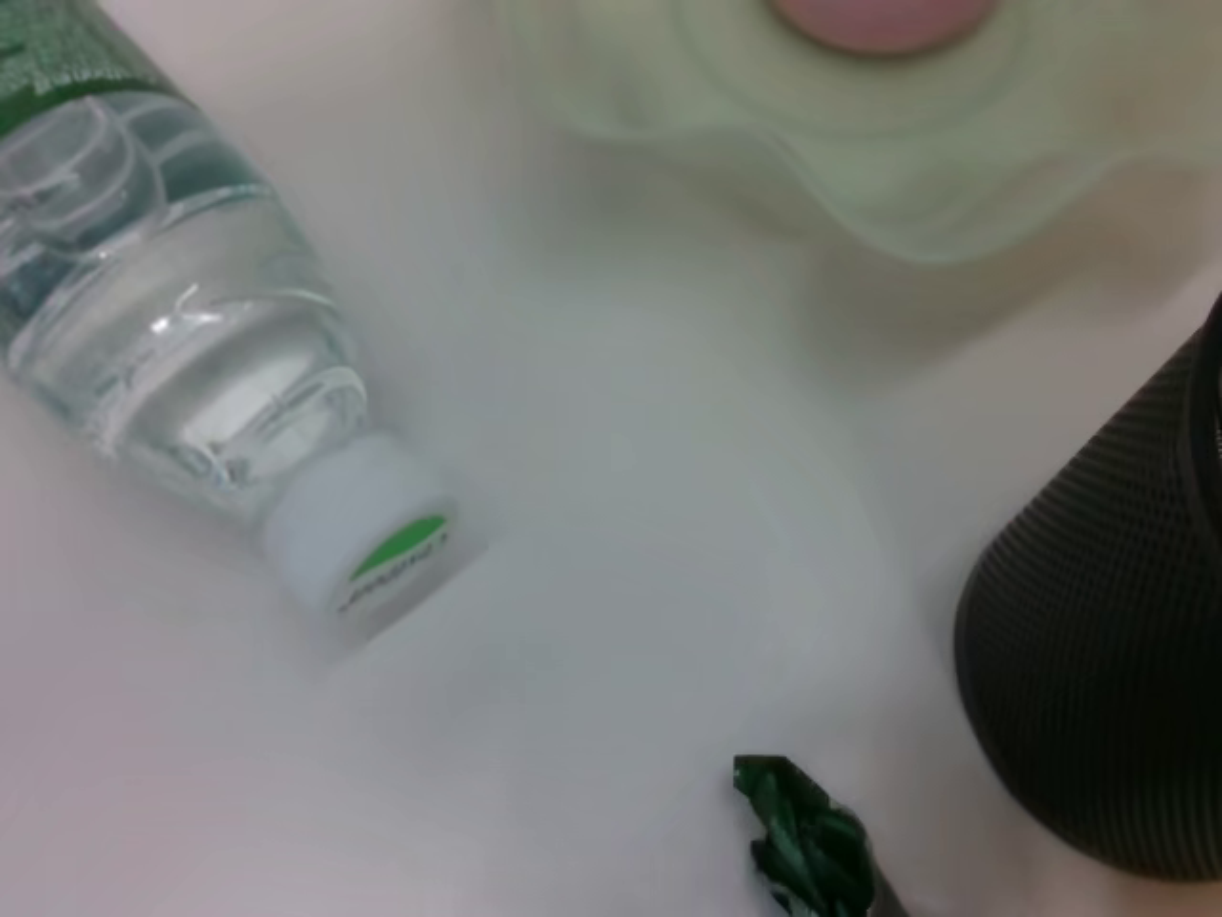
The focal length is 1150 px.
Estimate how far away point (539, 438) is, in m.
0.248
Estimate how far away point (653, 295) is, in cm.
26.3
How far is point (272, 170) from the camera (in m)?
0.273
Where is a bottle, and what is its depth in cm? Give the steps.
Pixel: (172, 323)
Opposite edges: (68, 426), (285, 214)
Size in pixels = √((285 - 68)² + (426 - 214)²) = 303 px
Actual size ≈ 5.4 cm
Distance = focal length · actual size / size in pixels = 1150 · 5.4 / 303 = 20.5 cm
